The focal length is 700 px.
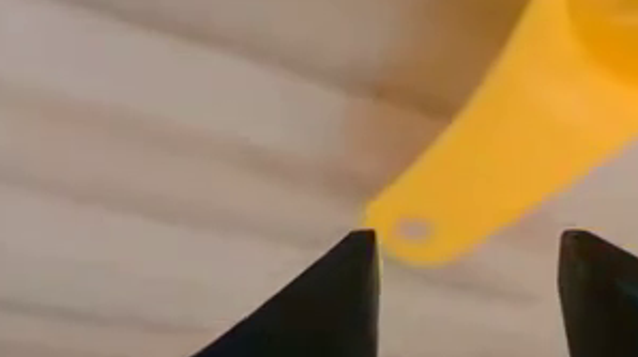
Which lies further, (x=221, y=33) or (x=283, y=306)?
(x=221, y=33)

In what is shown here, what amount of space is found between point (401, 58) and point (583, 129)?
0.167ft

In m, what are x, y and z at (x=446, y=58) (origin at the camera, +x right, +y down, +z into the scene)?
(0.034, -0.032, 0.182)

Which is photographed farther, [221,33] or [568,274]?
[221,33]

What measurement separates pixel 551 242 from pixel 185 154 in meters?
0.115

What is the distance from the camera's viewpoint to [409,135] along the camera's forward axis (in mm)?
192

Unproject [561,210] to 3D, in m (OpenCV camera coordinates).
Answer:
(0.076, 0.010, 0.209)

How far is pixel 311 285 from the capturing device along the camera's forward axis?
0.085 meters

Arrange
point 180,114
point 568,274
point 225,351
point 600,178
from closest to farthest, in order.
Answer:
1. point 225,351
2. point 568,274
3. point 180,114
4. point 600,178

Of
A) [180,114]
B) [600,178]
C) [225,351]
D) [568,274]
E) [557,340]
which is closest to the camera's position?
[225,351]

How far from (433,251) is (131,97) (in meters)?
0.087

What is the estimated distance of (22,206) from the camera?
192 mm

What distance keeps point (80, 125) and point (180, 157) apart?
25 millimetres

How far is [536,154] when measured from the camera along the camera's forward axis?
161 millimetres

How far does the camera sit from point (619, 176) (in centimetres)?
20.5

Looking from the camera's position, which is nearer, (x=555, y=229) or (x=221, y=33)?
(x=221, y=33)

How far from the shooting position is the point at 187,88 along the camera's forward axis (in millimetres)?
180

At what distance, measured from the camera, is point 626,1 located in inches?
6.76

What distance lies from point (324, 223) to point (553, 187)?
0.220 feet

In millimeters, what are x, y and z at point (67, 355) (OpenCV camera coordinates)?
(-72, 51, 217)

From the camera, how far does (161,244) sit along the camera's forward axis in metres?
0.201

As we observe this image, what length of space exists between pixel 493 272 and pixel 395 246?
0.163 ft

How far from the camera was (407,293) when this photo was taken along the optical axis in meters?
0.219
